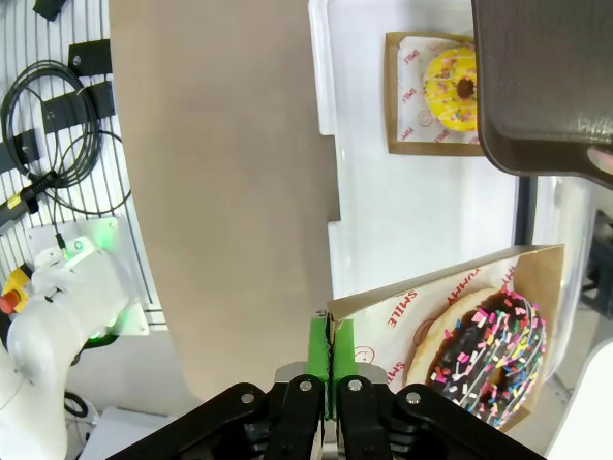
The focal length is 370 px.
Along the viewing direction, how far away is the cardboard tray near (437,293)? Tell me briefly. Close to 0.164 m.
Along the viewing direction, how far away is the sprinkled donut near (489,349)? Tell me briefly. Close to 0.161 m.
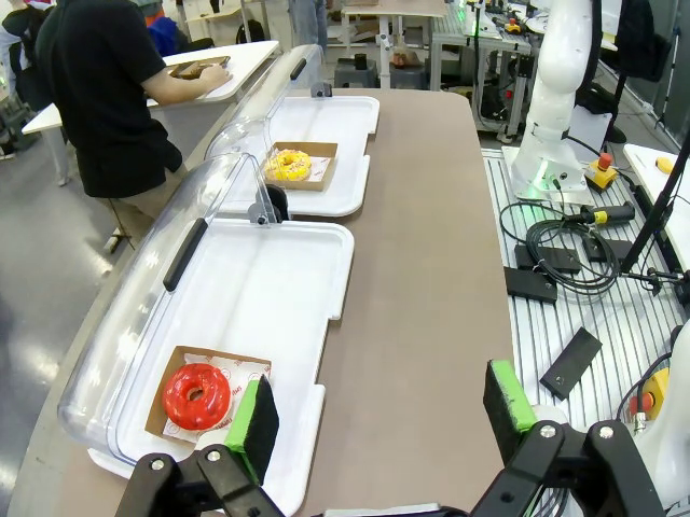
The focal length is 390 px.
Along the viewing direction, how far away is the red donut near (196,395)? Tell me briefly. Close to 0.448 m.
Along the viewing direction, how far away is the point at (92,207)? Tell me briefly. Close to 2.236 m.
